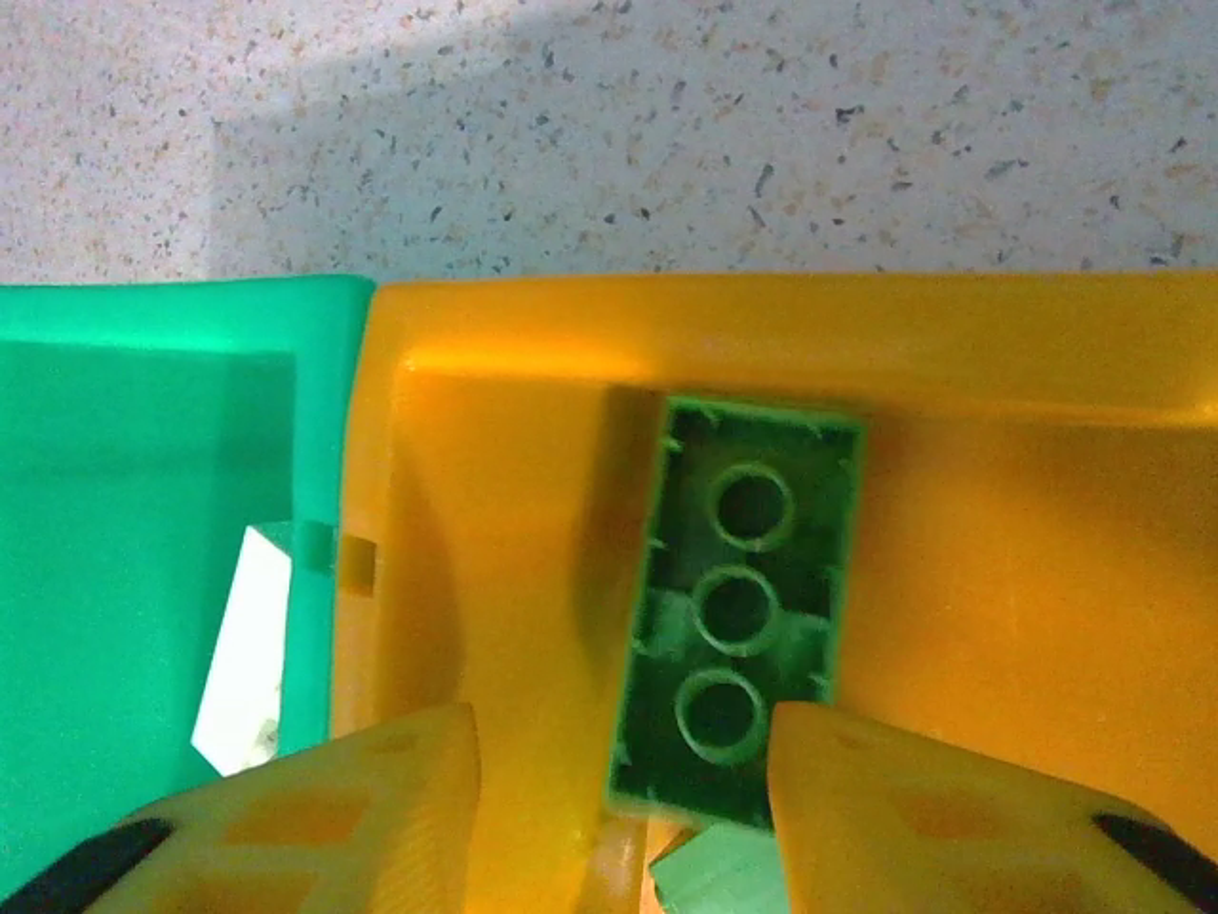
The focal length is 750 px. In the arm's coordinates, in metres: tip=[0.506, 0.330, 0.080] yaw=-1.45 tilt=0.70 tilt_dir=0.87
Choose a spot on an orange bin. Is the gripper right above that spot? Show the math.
Orange bin: at (495, 496)
Where the gripper would land: (710, 688)
Offset right in the image ≈ -0.018 m
Offset up in the image ≈ 0.030 m
Image right, in the arm's axes = (cos(yaw), sin(yaw)) = (cos(-1.45), sin(-1.45)) = (0.121, -0.993)
Image up, in the arm's axes = (-sin(yaw), cos(yaw)) = (0.993, 0.121)
Move = offset right × image right + offset up × image up = -0.018 × (0.121, -0.993) + 0.030 × (0.993, 0.121) = (0.028, 0.022) m
New position = tip + move = (0.506, 0.330) + (0.028, 0.022) = (0.534, 0.352) m
Distance to move = √(0.028² + 0.022²) = 0.036 m
Lined up (within 0.02 m)? 0.036 ≥ 0.02, so no
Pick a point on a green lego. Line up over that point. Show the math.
Green lego: at (743, 610)
Where the gripper would land: (710, 688)
Offset right in the image ≈ 0.005 m
Offset up in the image ≈ 0.013 m
Image right, in the arm's axes = (cos(yaw), sin(yaw)) = (cos(-1.45), sin(-1.45)) = (0.121, -0.993)
Image up, in the arm's axes = (-sin(yaw), cos(yaw)) = (0.993, 0.121)
Move = offset right × image right + offset up × image up = 0.005 × (0.121, -0.993) + 0.013 × (0.993, 0.121) = (0.014, -0.003) m
New position = tip + move = (0.506, 0.330) + (0.014, -0.003) = (0.520, 0.327) m
Distance to move = √(0.014² + (-0.003)²) = 0.014 m
Lined up before moving (within 0.02 m)? 0.014 < 0.02, so yes
